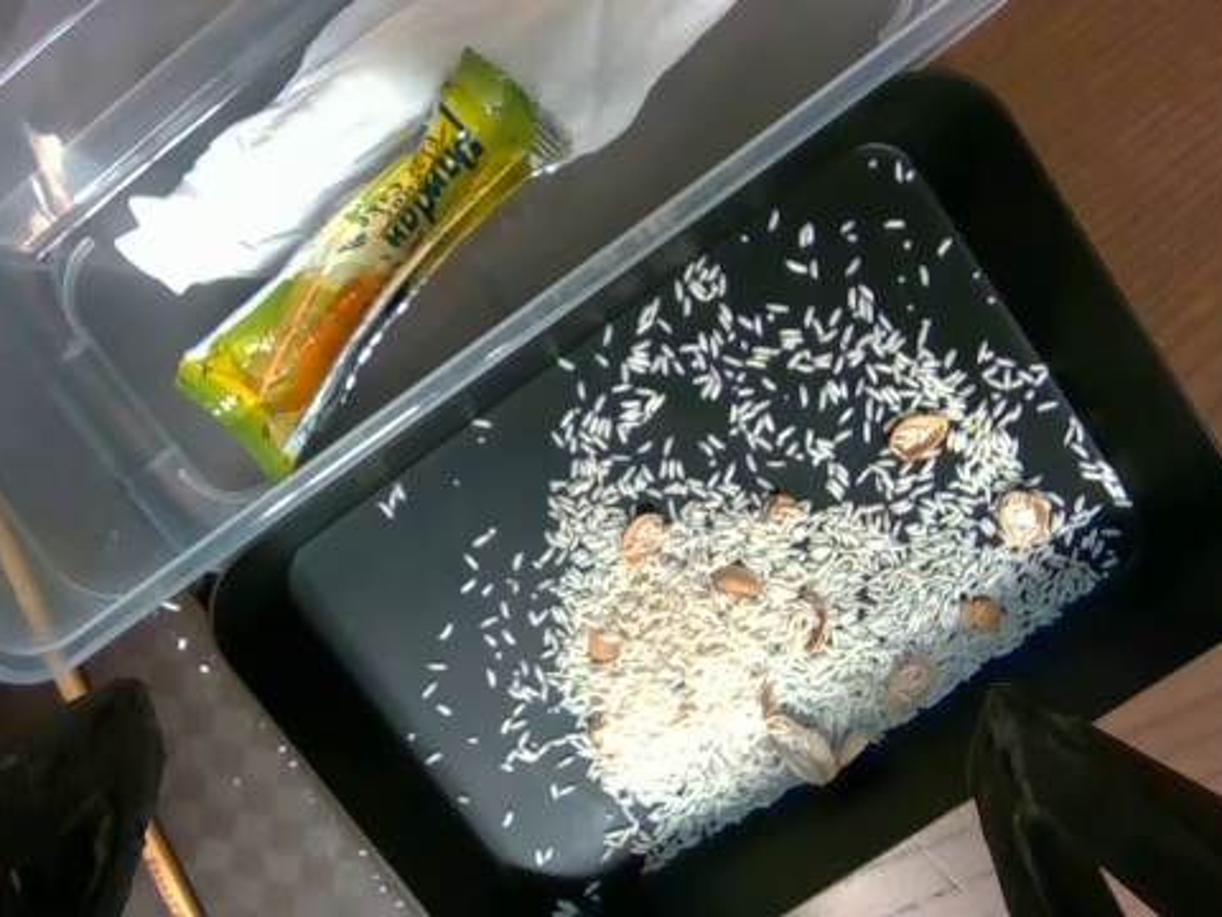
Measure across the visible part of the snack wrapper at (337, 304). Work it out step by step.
Physical size ≈ 13.4 cm
Endpoints: (227, 424), (529, 96)
Size in the image = √((529 − 227)² + (424 − 96)²) = 446 px
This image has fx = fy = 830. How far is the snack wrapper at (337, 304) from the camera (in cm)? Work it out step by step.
Depth = focal length × physical size ÷ size in the image = 830 × 13.4 ÷ 446 = 24.9 cm
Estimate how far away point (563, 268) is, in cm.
26.5
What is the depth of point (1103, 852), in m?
0.069
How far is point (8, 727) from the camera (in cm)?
29.2
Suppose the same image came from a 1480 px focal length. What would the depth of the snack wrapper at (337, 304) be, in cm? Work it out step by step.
Depth = focal length × physical size ÷ size in the image = 1480 × 13.4 ÷ 446 = 44.5 cm
